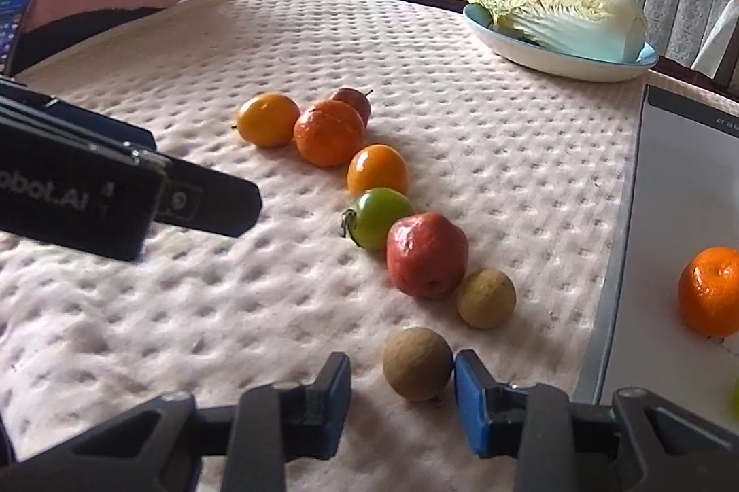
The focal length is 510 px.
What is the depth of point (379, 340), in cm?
18.9
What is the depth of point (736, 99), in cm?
164.5
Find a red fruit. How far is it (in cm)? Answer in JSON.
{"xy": [427, 255], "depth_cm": 19.2}
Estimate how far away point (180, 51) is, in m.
0.416
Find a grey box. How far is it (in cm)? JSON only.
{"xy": [616, 286], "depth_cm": 15.9}
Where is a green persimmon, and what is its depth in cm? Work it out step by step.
Location: (382, 218)
Opposite edges: (355, 244), (394, 190)
Apparent span = sqrt((394 - 355)^2 + (244 - 190)^2) = 67 px
Physical span ≈ 2.9 cm
Distance from the camera = focal length * physical span / apparent span = 510 * 2.9 / 67 = 22.1 cm
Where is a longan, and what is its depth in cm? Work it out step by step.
Location: (485, 297)
Opposite edges: (455, 299), (517, 299)
Apparent span = 517 - 455 = 62 px
Physical span ≈ 2.4 cm
Distance from the camera = focal length * physical span / apparent span = 510 * 2.4 / 62 = 19.7 cm
